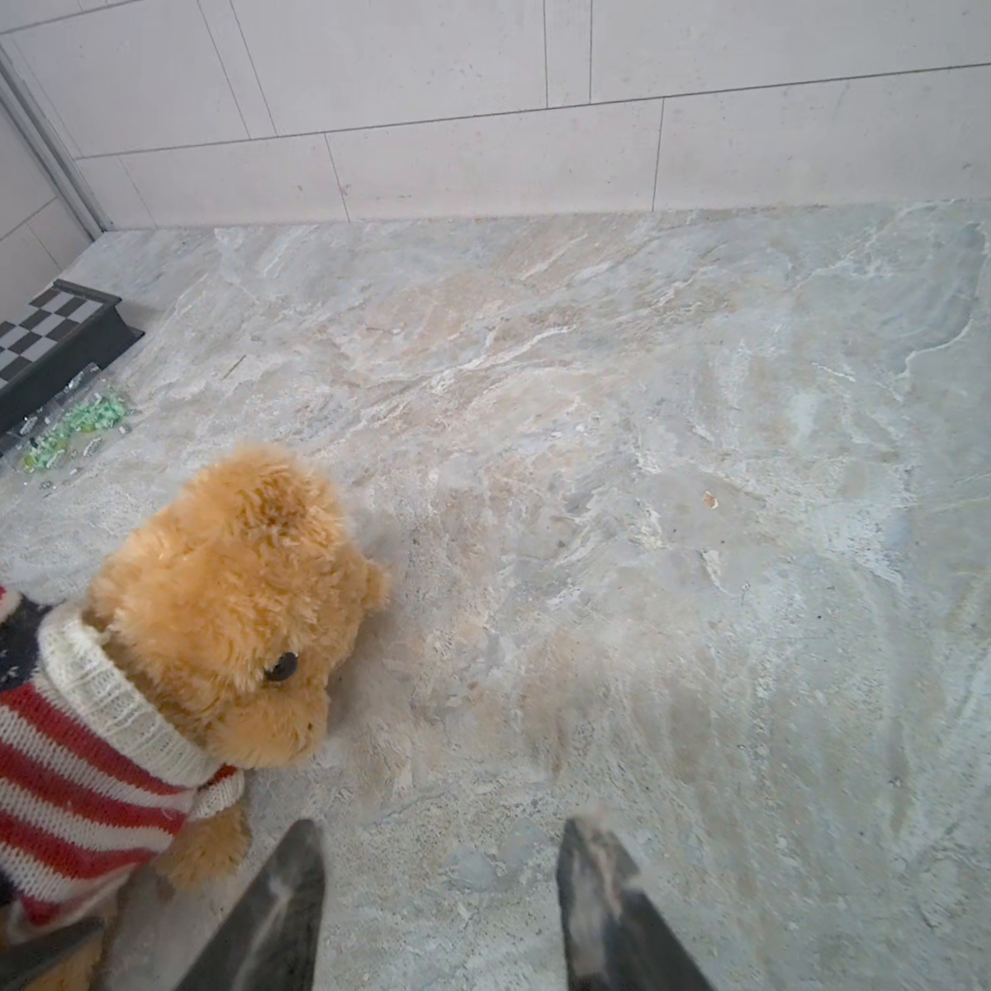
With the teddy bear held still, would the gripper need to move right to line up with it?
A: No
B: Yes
A
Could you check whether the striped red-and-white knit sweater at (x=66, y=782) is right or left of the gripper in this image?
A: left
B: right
A
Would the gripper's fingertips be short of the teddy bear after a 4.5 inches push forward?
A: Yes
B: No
B
